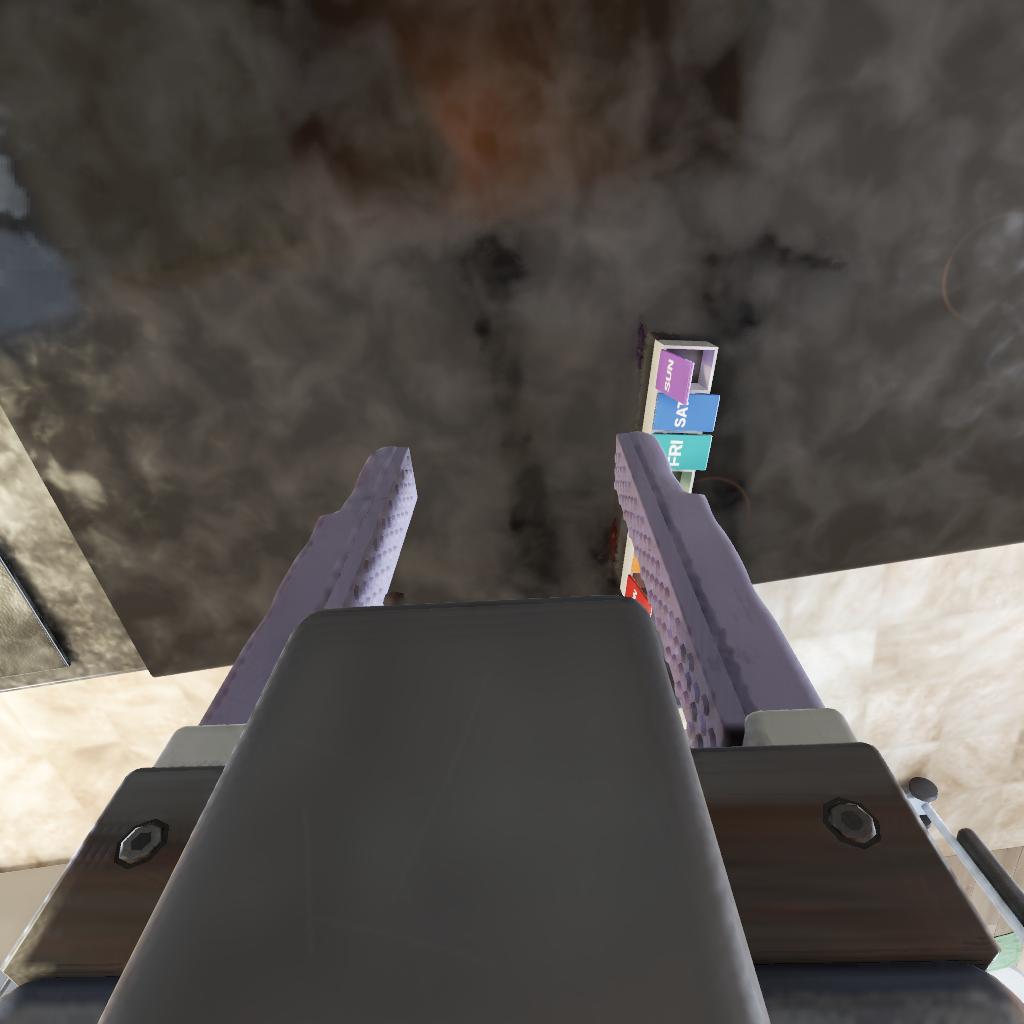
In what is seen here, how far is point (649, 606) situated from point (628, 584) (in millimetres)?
40

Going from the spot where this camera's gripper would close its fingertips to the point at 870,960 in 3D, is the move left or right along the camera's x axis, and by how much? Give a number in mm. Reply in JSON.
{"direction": "right", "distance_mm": 27}

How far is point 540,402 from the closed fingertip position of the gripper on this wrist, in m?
0.281

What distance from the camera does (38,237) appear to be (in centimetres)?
38.2

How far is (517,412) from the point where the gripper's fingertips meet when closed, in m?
0.281

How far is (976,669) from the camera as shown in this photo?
69.57 inches

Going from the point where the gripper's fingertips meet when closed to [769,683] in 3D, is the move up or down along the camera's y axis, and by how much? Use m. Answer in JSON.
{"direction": "down", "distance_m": 0.037}

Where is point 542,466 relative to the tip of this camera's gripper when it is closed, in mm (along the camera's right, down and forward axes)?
(24, -23, 294)

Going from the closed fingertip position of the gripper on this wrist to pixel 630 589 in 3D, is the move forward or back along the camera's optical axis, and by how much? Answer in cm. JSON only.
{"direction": "forward", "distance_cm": 30.5}

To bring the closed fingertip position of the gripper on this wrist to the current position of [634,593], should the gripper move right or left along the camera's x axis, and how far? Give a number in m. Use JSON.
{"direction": "right", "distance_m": 0.097}

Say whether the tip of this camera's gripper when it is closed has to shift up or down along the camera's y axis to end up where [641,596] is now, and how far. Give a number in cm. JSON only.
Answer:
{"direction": "down", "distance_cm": 7.9}

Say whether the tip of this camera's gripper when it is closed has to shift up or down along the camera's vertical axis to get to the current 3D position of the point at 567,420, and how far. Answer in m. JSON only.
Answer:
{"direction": "up", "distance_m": 0.057}

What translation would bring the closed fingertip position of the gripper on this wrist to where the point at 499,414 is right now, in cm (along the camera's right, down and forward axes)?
(-1.0, -6.1, 27.5)

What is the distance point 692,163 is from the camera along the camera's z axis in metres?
0.376

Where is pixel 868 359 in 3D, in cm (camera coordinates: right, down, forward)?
(26.4, -11.3, 43.4)

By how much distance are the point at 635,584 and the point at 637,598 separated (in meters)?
0.013

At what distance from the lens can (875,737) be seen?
1877 millimetres

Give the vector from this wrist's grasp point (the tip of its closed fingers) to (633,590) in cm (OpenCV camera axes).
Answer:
(9.7, 7.6, 30.0)

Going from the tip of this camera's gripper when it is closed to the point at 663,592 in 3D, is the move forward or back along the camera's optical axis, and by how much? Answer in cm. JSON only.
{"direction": "back", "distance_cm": 6.2}
